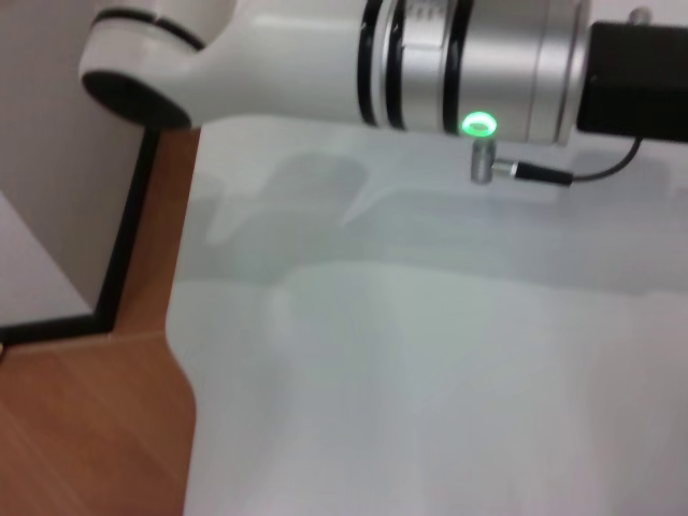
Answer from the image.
From where this photo was taken, how far away is the surface at <104, 464> in mm? Answer in JSON.
Answer: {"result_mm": 1172}
The surface at <299, 26> or the surface at <10, 253>: which one is farther away from the camera? Answer in JSON.
Answer: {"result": "surface at <10, 253>"}
Measured from the camera, is the surface at <642, 195> farther than the surface at <102, 344>? Answer in JSON.
Answer: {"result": false}
Checking: how far is the surface at <65, 354> from my camera right now in mm? Answer in JSON.
Answer: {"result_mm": 1346}
how far is it the surface at <104, 464> to the surface at <65, 354>
Answer in mm. Answer in JSON.
Answer: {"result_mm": 286}
distance camera the surface at <82, 490>
Answer in mm. Answer in JSON.
Answer: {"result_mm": 1151}
I'm wondering how far the surface at <82, 490> is from the surface at <299, 26>. Answer in mm. Answer in JSON.
Answer: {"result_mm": 1124}
